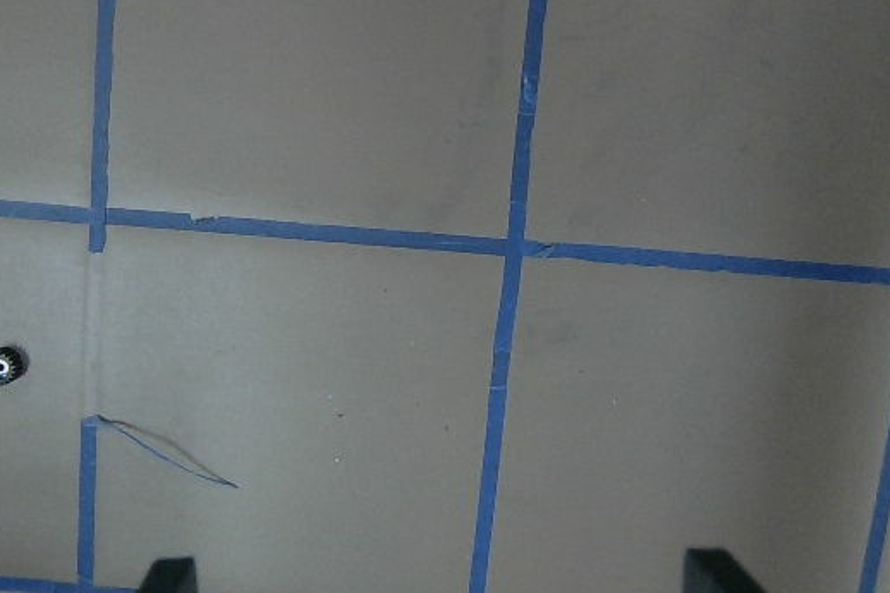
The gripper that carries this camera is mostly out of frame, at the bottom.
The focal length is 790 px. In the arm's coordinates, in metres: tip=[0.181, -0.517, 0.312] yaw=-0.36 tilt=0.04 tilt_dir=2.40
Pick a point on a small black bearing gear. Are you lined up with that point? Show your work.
Small black bearing gear: at (4, 365)
Going straight down, the gripper lands at: (420, 339)
Gap right in the picture ≈ -0.249 m
Gap up in the picture ≈ -0.010 m
Picture right, in the arm's axes = (cos(yaw), sin(yaw)) = (cos(-0.36), sin(-0.36)) = (0.936, -0.352)
Picture up, in the arm's axes = (-sin(yaw), cos(yaw)) = (0.352, 0.936)
Move = gap right × picture right + gap up × picture up = -0.249 × (0.936, -0.352) + (-0.010) × (0.352, 0.936) = (-0.237, 0.078) m
New position = tip + move = (0.181, -0.517) + (-0.237, 0.078) = (-0.056, -0.439) m
Distance to move = √((-0.237)² + 0.078²) = 0.250 m
Lined up (within 0.02 m)? 0.250 ≥ 0.02, so no
